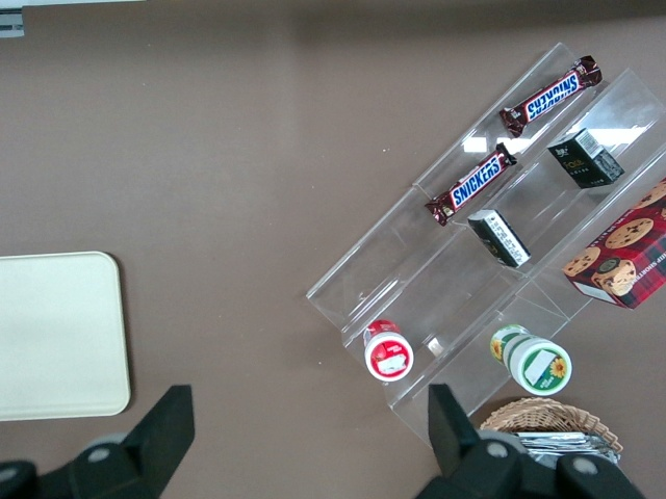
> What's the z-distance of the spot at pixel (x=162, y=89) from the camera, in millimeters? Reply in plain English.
The camera is separated from the spot at pixel (x=162, y=89) by 602 mm.
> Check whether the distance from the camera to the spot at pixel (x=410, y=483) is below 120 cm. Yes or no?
yes
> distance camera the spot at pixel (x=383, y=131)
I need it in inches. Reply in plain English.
Looking through the camera, the spot at pixel (x=383, y=131) is about 24.1 in away.
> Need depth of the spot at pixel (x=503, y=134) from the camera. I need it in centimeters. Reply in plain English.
From the lens, the spot at pixel (x=503, y=134) is about 60.5 cm away.
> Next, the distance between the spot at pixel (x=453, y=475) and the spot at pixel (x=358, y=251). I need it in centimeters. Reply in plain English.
A straight line from the spot at pixel (x=453, y=475) to the spot at pixel (x=358, y=251) would be 52.9 cm long.
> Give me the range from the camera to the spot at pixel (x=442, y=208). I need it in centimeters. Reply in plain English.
From the viewpoint of this photo, the spot at pixel (x=442, y=208) is 54.3 cm away.
